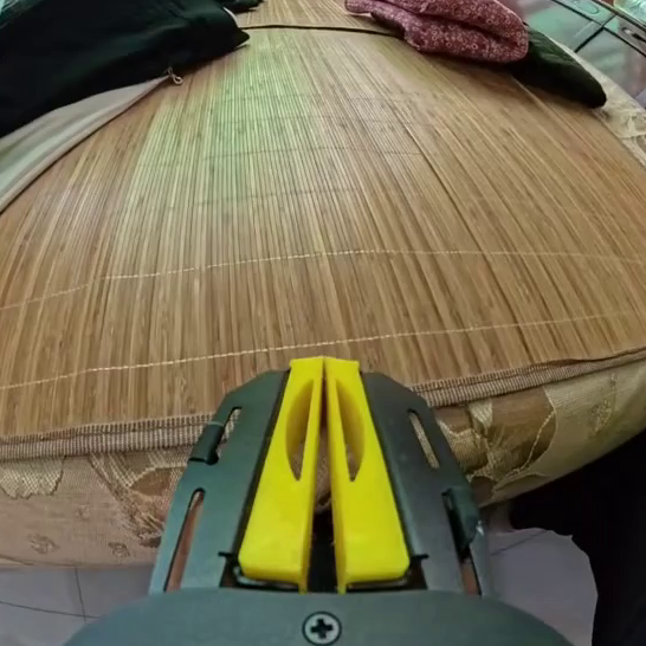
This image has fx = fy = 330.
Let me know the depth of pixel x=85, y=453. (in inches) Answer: 6.4 inches.
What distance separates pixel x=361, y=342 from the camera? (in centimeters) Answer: 21.3 centimeters.
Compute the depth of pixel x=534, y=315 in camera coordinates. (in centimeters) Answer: 23.8 centimeters.
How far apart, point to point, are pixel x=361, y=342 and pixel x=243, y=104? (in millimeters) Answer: 359 millimeters.
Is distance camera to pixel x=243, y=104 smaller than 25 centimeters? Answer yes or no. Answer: No.
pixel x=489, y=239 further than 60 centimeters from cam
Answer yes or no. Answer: No.
